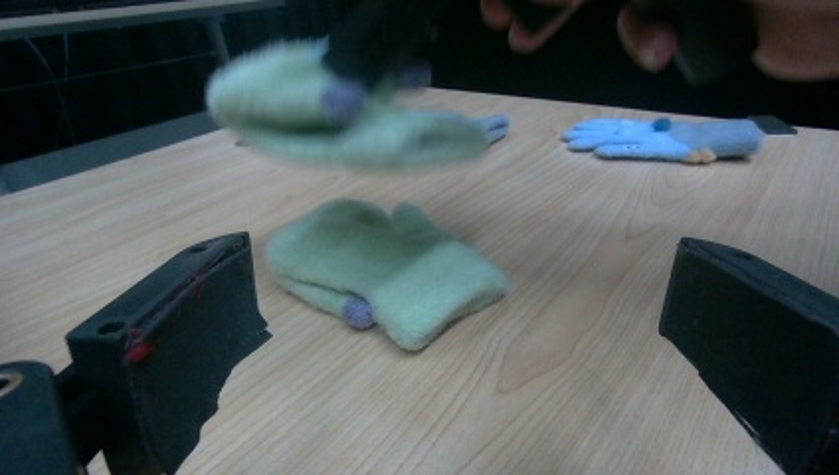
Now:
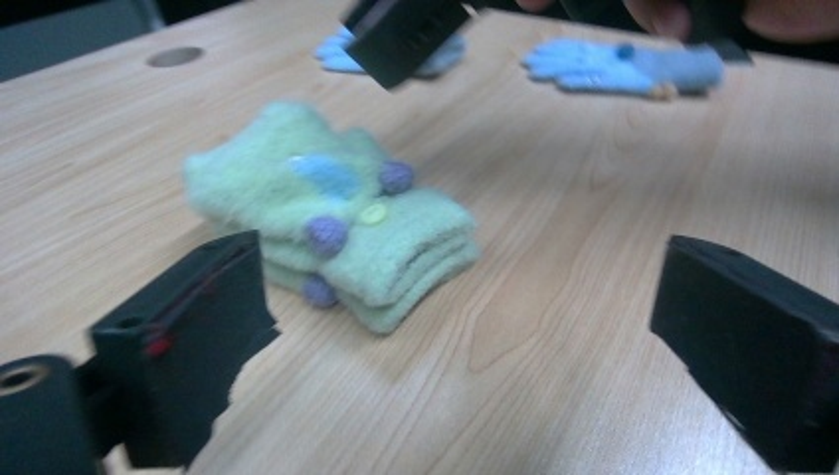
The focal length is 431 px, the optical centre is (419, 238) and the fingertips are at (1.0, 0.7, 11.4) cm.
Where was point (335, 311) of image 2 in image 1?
[373, 333]
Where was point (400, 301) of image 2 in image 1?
[433, 322]
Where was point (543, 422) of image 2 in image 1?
[571, 442]
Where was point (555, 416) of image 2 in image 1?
[584, 437]
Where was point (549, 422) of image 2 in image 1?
[577, 442]
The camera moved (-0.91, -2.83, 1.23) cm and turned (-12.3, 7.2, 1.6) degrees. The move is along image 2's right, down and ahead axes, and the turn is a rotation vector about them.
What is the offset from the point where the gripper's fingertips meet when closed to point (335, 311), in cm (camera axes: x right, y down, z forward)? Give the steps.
In image 1: (373, 333)
Lens distortion: small
Corrected for the turn = (373, 333) rotated by (12.3, -7.2, -1.6) degrees = (320, 242)
Disparity in y = 242 − 311 = -69 px
Pixels from centre = 242 − 238 = 4 px
Depth = (focal length × move down − pixels from centre × move ahead) / disparity = (431 × (-2.83) − 4 × 1.23) / (-69) = (-1219.73 − 4.92) / (-69) = -1224.65 / (-69) = 17.7 cm
Right of the camera = (x − centre x) × depth / focal length = (335 − 419) × 17.7 / 431 = -3.4 cm
Down from the camera = (y − centre y) × depth / focal length = (311 − 238) × 17.7 / 431 = 3.0 cm
From the fingertips = (right, down, depth) − fingertips = (-3.4, 3.0, 17.7) − (1.0, 0.7, 11.4) = (-4.4, 2.3, 6.3) cm
If I closed now, would that point be between the fingertips? no
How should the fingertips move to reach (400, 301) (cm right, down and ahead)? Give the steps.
In image 1: (433, 322)
Lens distortion: small
Corrected for the turn = (433, 322) rotated by (12.3, -7.2, -1.6) degrees = (380, 229)
Disparity in y = 229 − 301 = -72 px
Pixels from centre = 229 − 238 = -9 px
Depth = (focal length × move down − pixels from centre × move ahead) / disparity = (431 × (-2.83) − (-9) × 1.23) / (-72) = (-1219.73 − (-11.07)) / (-72) = -1208.66 / (-72) = 16.8 cm
Right of the camera = (x − centre x) × depth / focal length = (400 − 419) × 16.8 / 431 = -0.7 cm
Down from the camera = (y − centre y) × depth / focal length = (301 − 238) × 16.8 / 431 = 2.5 cm
From the fingertips = (right, down, depth) − fingertips = (-0.7, 2.5, 16.8) − (1.0, 0.7, 11.4) = (-1.7, 1.8, 5.4) cm
If I closed now, would that point be between the fingertips? no
